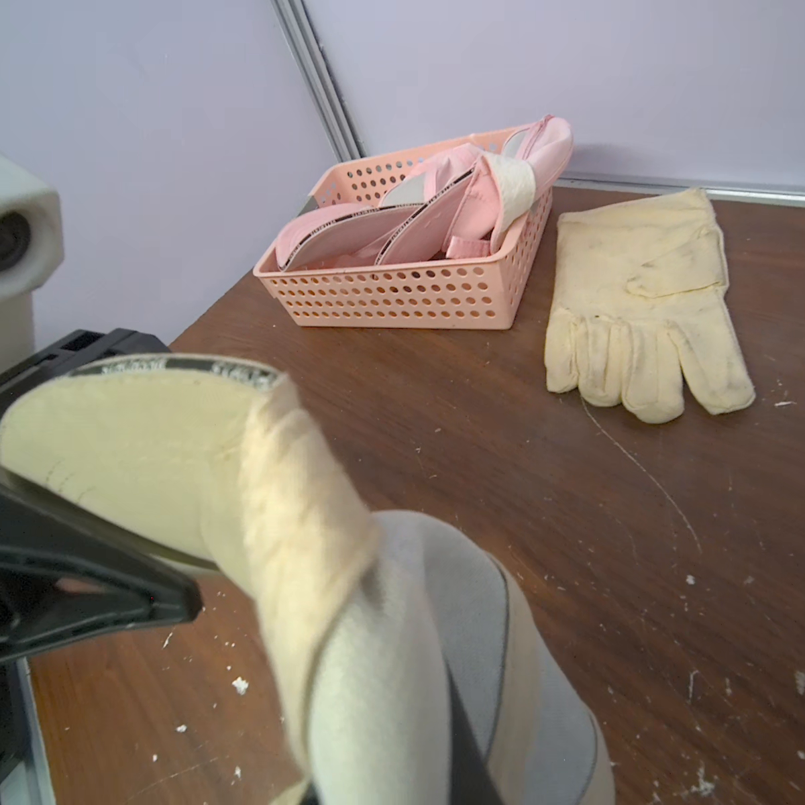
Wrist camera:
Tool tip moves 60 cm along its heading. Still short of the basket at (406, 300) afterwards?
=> nope
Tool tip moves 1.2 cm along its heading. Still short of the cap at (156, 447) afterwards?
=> yep
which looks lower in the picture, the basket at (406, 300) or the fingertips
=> the fingertips
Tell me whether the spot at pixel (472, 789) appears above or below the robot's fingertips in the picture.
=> below
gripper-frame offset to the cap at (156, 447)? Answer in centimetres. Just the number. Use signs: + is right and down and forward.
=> [-5.0, -3.4, 2.4]
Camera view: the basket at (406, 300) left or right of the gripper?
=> right
